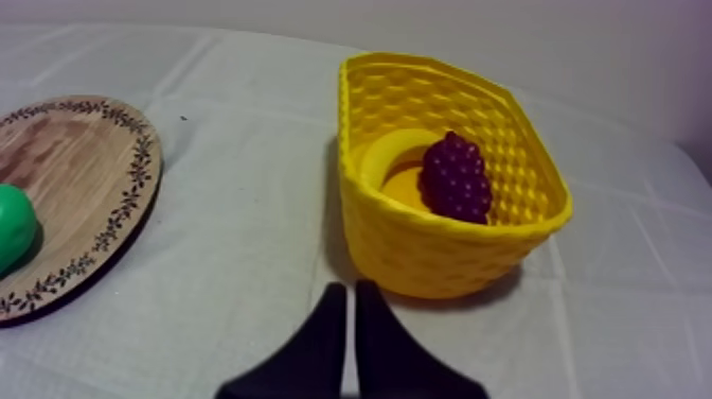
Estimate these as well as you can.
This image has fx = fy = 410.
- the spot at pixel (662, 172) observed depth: 570 millimetres
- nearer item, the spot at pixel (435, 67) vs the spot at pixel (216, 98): The spot at pixel (435, 67)
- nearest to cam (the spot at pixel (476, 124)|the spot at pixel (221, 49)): The spot at pixel (476, 124)
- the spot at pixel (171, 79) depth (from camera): 469 millimetres
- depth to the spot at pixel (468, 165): 379 millimetres
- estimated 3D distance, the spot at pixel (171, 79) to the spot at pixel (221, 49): 105 millimetres
